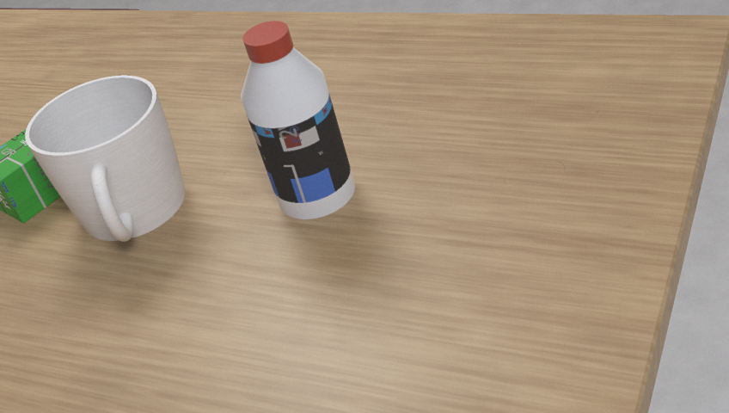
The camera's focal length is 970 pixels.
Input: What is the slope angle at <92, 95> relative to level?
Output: About 88°
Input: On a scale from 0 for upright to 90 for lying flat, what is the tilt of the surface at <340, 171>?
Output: About 0°
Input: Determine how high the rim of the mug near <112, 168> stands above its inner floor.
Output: About 8cm
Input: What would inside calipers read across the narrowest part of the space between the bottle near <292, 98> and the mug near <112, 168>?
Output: About 7cm
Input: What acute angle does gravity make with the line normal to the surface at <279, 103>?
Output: About 60°
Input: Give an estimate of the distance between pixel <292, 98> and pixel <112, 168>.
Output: About 14cm
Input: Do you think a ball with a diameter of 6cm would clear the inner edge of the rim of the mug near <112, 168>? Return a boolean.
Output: True
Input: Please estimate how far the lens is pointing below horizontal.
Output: About 38°
